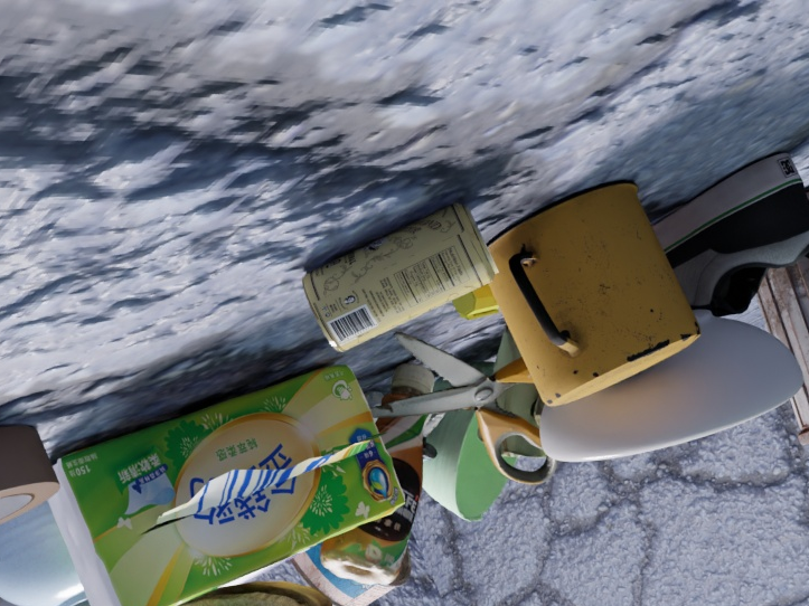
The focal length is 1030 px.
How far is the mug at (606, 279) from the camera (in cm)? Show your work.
Endpoints: (547, 207), (625, 380)
Real span: about 10.4 cm
Span in the image = sqrt((625 - 547)^2 + (380 - 207)^2) = 190 px
Depth = focal length * real span / span in the image = 1030 * 10.4 / 190 = 56.4 cm
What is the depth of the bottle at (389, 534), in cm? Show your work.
Endpoints: (403, 363), (370, 584)
Real span: about 16.7 cm
Span in the image = sqrt((403 - 370)^2 + (584 - 363)^2) = 223 px
Depth = focal length * real span / span in the image = 1030 * 16.7 / 223 = 77.1 cm
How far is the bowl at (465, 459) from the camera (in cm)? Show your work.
Endpoints: (465, 409), (465, 520)
Real span: about 10.2 cm
Span in the image = 520 - 409 = 111 px
Depth = focal length * real span / span in the image = 1030 * 10.2 / 111 = 94.6 cm
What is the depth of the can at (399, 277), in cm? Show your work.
Endpoints: (315, 317), (482, 238)
Real span: about 8.2 cm
Span in the image = sqrt((482 - 315)^2 + (317 - 238)^2) = 185 px
Depth = focal length * real span / span in the image = 1030 * 8.2 / 185 = 45.7 cm
